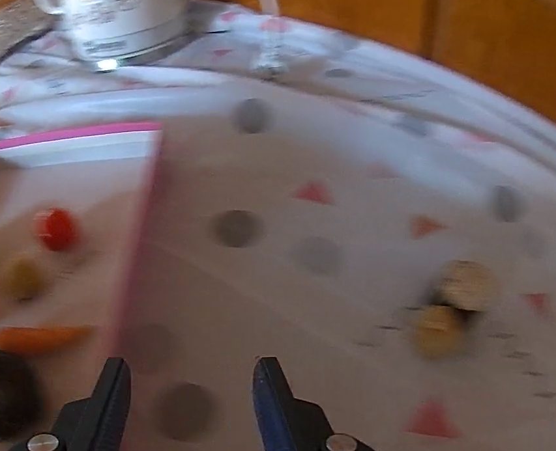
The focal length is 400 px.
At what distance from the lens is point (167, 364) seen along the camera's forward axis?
0.645 feet

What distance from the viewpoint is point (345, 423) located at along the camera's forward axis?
184mm

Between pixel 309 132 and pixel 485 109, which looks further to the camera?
pixel 485 109

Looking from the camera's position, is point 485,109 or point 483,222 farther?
point 485,109

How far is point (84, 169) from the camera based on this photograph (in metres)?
0.29

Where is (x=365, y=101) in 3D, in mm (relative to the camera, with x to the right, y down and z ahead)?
(89, -119, 371)

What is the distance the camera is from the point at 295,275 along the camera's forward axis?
0.24m

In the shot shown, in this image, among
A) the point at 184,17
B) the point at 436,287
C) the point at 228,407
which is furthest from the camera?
the point at 184,17

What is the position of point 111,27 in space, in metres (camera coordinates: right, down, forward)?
(-0.175, -0.231, 0.387)

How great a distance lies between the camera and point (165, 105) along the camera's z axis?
34.1 centimetres

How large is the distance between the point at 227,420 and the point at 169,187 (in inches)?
6.73

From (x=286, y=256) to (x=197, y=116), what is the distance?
0.16m

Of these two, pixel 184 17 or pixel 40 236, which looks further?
pixel 184 17

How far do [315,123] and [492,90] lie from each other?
21.6cm

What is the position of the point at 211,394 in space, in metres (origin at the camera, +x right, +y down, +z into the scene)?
(-0.031, 0.085, 0.188)

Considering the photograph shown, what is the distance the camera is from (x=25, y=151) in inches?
11.46

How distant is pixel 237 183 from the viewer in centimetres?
28.8

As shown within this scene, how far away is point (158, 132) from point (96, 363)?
0.556 ft

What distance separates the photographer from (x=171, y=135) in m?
0.32

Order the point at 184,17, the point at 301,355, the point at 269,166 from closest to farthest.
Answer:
the point at 301,355 < the point at 269,166 < the point at 184,17

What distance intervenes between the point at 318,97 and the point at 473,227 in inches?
6.37

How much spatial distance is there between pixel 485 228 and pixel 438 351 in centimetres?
12.4

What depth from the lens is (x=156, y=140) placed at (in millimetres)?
273
